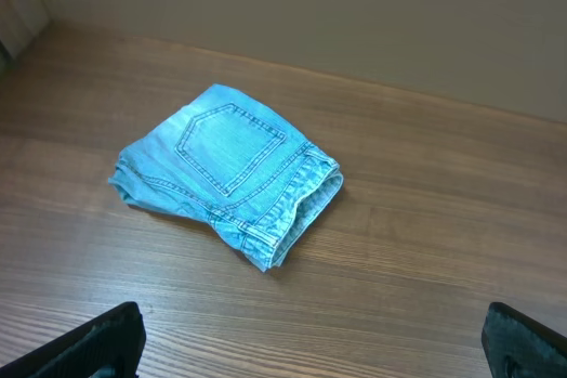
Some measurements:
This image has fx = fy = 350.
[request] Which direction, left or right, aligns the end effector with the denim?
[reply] left
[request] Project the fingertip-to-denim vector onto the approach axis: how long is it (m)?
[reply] 0.391
